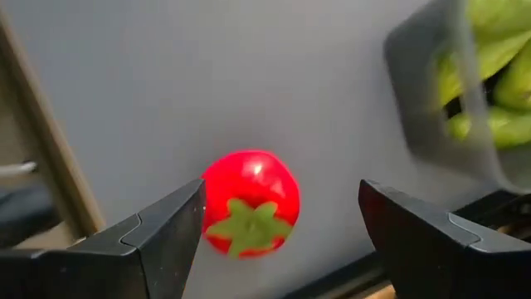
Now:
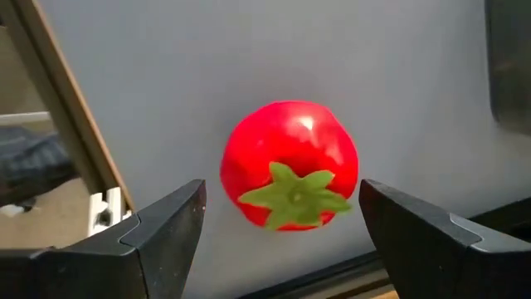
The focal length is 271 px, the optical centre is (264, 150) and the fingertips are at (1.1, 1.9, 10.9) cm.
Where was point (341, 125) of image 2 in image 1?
[285, 167]
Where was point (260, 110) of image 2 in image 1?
[223, 160]
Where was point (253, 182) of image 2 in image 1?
[217, 216]
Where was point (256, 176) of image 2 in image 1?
[219, 211]
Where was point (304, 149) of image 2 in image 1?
[255, 187]
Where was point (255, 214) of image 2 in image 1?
[221, 243]
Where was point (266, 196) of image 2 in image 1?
[227, 227]
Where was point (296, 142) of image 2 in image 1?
[249, 182]
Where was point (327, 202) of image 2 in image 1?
[276, 228]
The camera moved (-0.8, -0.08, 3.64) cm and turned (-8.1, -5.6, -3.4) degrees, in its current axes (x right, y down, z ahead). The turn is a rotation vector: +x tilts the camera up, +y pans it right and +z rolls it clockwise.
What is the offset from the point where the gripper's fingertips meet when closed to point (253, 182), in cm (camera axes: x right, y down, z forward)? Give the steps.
In image 1: (217, 216)
Lens distortion: small
With the camera's turn undone = (217, 216) rotated by (8.1, 5.6, 3.4) degrees = (242, 174)
Parallax in x = 242 - 253 = -11 px
Pixels from centre = 242 - 264 = -22 px
Depth = (focal length * move right - pixels from centre * move ahead) / parallax = (271 * (-0.8) - (-22) * 3.64) / (-11) = (-216.8 - (-80.08)) / (-11) = -136.72 / (-11) = 12.4 cm
Right of the camera = (x - centre x) * depth / focal length = (253 - 264) * 12.4 / 271 = -0.5 cm
Down from the camera = (y - centre y) * depth / focal length = (182 - 150) * 12.4 / 271 = 1.5 cm
From the fingertips = (right, down, depth) - fingertips = (-0.5, 1.5, 12.4) - (1.1, 1.9, 10.9) = (-1.6, -0.4, 1.5) cm
Between the fingers? no
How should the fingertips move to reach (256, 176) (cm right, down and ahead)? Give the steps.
In image 1: (219, 211)
Lens distortion: small
With the camera's turn undone = (219, 211) rotated by (8.1, 5.6, 3.4) degrees = (244, 169)
Parallax in x = 244 - 256 = -12 px
Pixels from centre = 244 - 264 = -20 px
Depth = (focal length * move right - pixels from centre * move ahead) / parallax = (271 * (-0.8) - (-20) * 3.64) / (-12) = (-216.8 - (-72.8)) / (-12) = -144 / (-12) = 12.0 cm
Right of the camera = (x - centre x) * depth / focal length = (256 - 264) * 12.0 / 271 = -0.4 cm
Down from the camera = (y - centre y) * depth / focal length = (176 - 150) * 12.0 / 271 = 1.2 cm
From the fingertips = (right, down, depth) - fingertips = (-0.4, 1.2, 12.0) - (1.1, 1.9, 10.9) = (-1.5, -0.7, 1.1) cm
Between the fingers? maybe
